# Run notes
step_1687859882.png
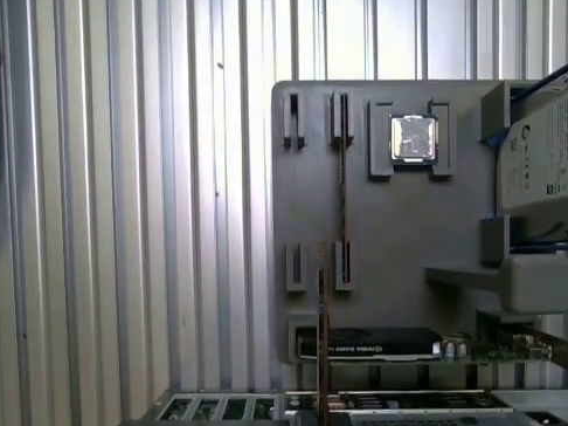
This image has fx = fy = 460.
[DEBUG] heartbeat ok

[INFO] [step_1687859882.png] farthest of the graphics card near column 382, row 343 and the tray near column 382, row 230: The tray.
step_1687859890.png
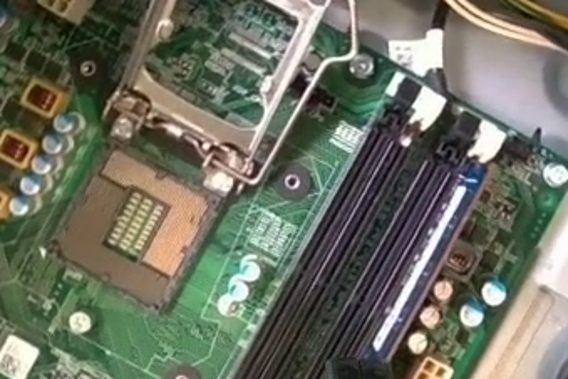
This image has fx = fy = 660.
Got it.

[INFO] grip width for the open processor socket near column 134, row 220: 4.1 cm.
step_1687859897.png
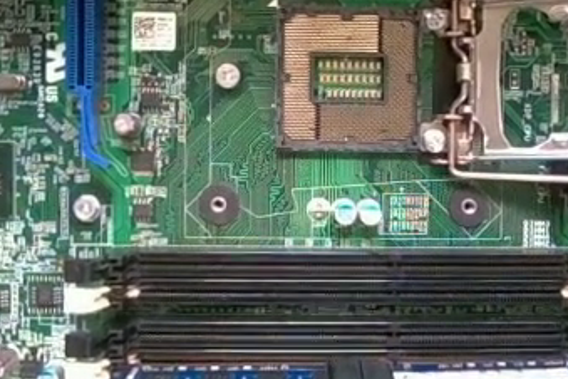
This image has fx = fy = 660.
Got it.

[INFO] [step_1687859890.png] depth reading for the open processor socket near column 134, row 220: 21.3 cm.
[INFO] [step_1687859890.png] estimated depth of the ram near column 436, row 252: 18.5 cm.
